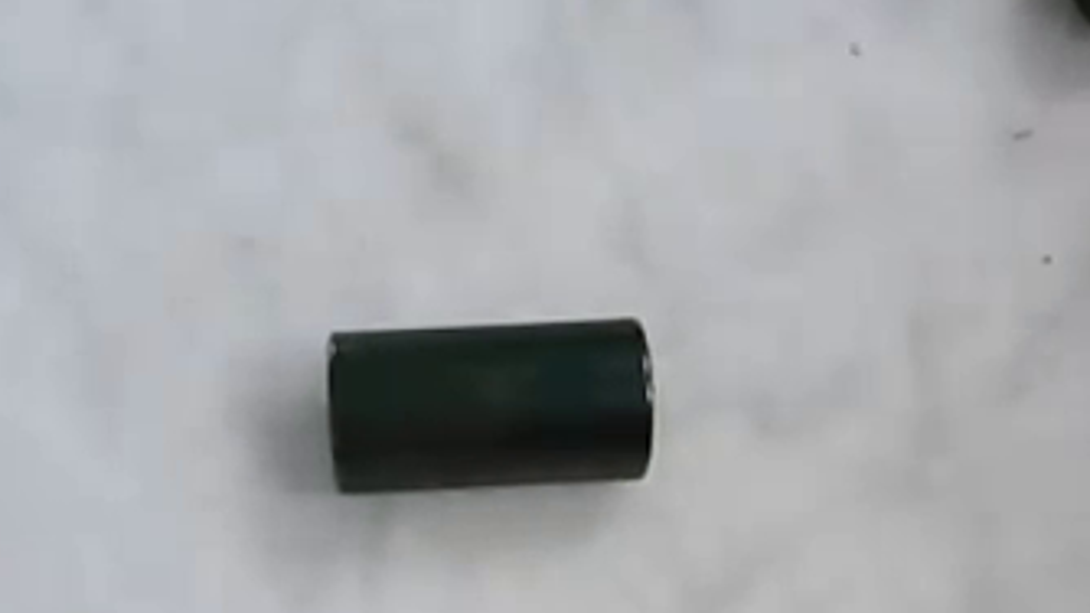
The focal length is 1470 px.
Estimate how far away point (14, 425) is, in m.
0.17
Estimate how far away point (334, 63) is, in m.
0.18
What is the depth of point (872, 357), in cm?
16.9
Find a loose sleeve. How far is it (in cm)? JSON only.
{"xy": [494, 405], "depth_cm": 15.2}
